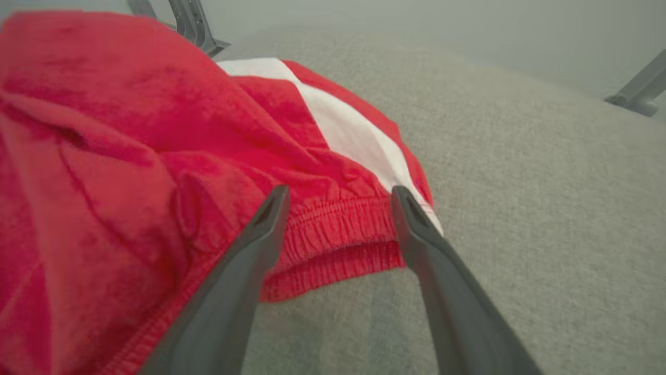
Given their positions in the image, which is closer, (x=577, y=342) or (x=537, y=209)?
(x=577, y=342)

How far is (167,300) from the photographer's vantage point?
8.2 cm

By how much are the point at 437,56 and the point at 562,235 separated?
17.9 centimetres

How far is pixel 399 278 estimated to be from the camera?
122 millimetres

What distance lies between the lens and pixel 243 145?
0.108 metres

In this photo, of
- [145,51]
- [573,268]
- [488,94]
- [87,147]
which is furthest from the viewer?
[488,94]

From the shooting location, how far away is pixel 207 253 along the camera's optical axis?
0.285ft

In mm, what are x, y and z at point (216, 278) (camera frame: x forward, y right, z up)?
(65, -30, -25)

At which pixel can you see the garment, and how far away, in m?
[156, 157], 0.081 m

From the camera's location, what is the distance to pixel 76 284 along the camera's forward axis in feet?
0.199

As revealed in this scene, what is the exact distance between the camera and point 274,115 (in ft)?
0.394

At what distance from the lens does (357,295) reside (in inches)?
4.63

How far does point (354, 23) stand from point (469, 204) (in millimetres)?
523

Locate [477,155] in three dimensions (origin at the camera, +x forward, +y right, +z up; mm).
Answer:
(164, 95, 16)

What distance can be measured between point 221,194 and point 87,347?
0.053 metres

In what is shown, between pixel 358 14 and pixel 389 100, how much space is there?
0.438 meters

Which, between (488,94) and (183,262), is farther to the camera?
(488,94)

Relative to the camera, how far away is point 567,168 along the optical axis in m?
0.162
